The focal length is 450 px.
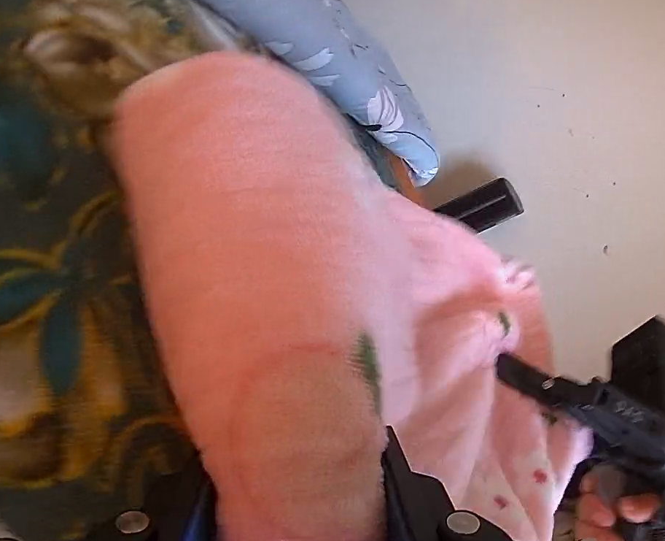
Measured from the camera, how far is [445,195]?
68.18 inches

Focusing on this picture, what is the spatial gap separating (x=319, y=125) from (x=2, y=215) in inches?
4.13

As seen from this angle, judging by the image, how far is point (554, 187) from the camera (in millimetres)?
1587

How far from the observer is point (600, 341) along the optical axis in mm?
1497

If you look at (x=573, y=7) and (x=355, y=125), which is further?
(x=573, y=7)

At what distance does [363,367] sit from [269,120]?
7.9cm

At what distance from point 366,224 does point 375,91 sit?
47.6 centimetres

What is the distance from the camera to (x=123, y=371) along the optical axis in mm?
122

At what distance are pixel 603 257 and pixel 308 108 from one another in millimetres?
1719

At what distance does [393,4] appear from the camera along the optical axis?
1.88 metres

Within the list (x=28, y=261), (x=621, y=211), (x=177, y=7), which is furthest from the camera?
(x=621, y=211)

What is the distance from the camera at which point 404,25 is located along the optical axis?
185.0cm

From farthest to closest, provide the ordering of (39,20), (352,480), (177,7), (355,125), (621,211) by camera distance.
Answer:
(621,211) → (355,125) → (177,7) → (39,20) → (352,480)

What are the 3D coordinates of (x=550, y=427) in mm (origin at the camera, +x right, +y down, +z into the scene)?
(133, 90, 235)

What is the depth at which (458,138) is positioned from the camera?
1.73m

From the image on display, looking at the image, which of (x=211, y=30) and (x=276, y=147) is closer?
(x=276, y=147)

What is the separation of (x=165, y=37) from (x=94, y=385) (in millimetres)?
229

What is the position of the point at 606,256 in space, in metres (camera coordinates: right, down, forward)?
(1.058, -0.080, 1.501)

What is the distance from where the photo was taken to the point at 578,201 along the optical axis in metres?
1.55

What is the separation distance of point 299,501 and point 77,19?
0.756 ft

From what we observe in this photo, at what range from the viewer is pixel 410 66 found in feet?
5.99

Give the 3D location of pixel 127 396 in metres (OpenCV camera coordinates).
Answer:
(-0.061, 0.036, 0.119)

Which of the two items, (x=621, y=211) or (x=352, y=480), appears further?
(x=621, y=211)
